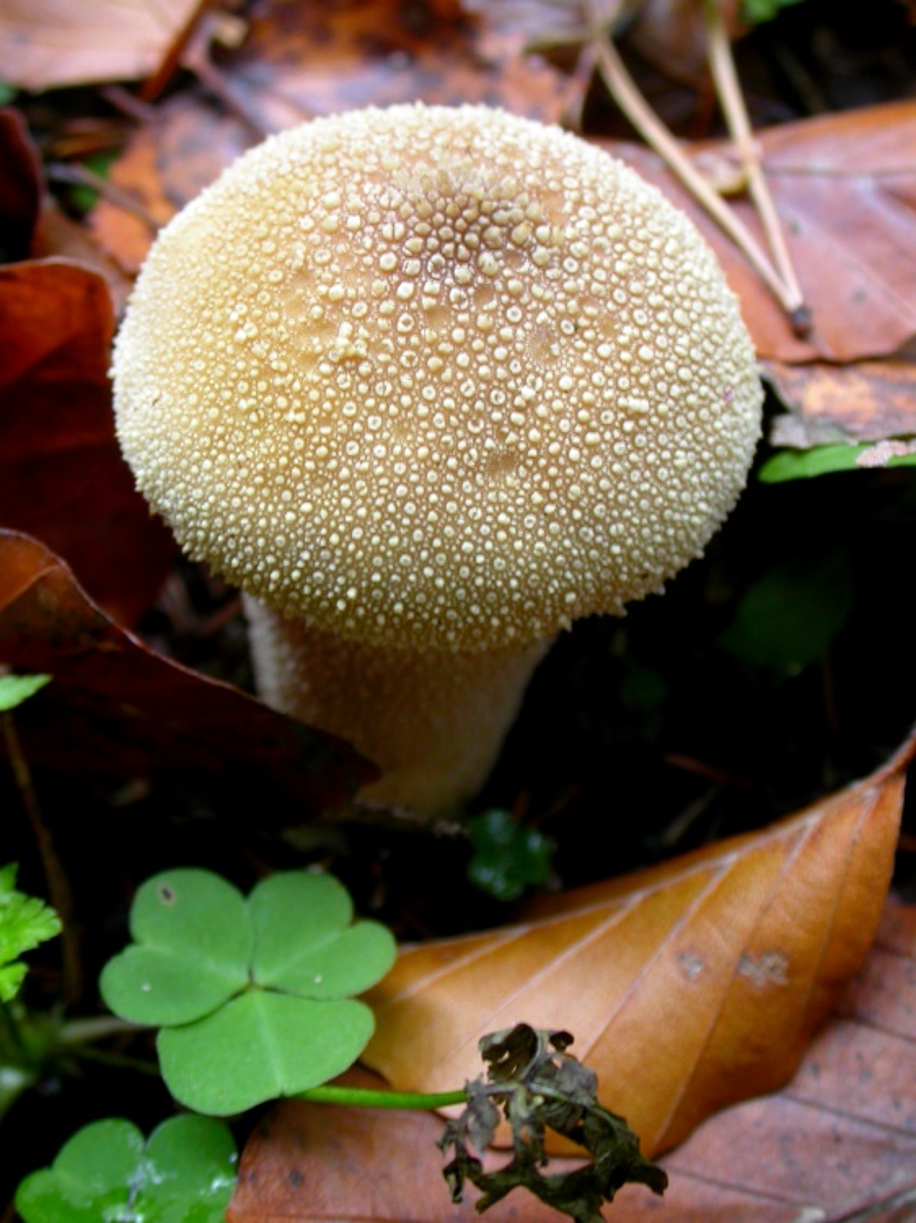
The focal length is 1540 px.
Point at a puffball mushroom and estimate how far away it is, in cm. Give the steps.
Location: (431, 413)
Endpoints: (387, 799), (465, 110)
Apparent span = sqrt((465 - 387)^2 + (799 - 110)^2) = 693 px
True span ≈ 4.4 cm
Depth = focal length * true span / apparent span = 1540 * 4.4 / 693 = 9.8 cm
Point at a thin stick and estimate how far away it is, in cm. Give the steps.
Location: (683, 167)
Endpoints: (598, 46), (791, 307)
Apparent span = sqrt((791 - 598)^2 + (307 - 46)^2) = 325 px
True span ≈ 3.0 cm
Depth = focal length * true span / apparent span = 1540 * 3.0 / 325 = 14.2 cm
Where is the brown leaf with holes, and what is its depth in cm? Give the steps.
Location: (667, 966)
Endpoints: (374, 1068), (887, 883)
Apparent span = sqrt((887 - 374)^2 + (1068 - 883)^2) = 545 px
True span ≈ 4.0 cm
Depth = focal length * true span / apparent span = 1540 * 4.0 / 545 = 11.3 cm
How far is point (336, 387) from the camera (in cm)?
9.6
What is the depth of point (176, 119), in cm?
15.7
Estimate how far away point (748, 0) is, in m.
0.16
